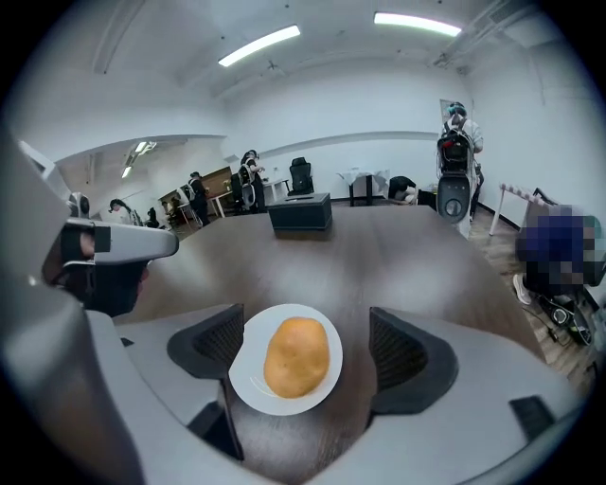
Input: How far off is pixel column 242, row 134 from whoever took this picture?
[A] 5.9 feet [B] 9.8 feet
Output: [B]
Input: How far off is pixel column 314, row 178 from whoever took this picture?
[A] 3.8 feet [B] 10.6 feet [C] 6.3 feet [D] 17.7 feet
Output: [B]
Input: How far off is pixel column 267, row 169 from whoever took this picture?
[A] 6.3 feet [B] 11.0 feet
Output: [B]
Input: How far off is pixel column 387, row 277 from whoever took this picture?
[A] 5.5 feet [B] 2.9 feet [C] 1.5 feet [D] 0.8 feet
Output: [D]
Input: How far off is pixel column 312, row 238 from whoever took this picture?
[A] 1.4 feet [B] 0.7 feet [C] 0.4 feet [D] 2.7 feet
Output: [A]
